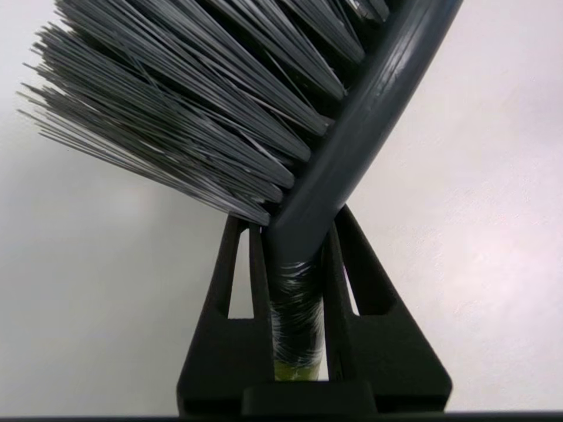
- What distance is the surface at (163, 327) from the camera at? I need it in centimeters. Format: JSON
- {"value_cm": 17.7}
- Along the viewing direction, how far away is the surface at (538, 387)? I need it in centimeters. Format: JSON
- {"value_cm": 17.5}
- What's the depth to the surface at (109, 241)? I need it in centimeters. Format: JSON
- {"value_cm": 18.0}
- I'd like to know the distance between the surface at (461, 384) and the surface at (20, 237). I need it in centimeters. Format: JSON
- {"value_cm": 22.2}
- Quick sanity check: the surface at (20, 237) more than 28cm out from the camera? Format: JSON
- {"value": false}
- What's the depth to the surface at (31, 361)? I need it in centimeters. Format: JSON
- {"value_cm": 17.6}
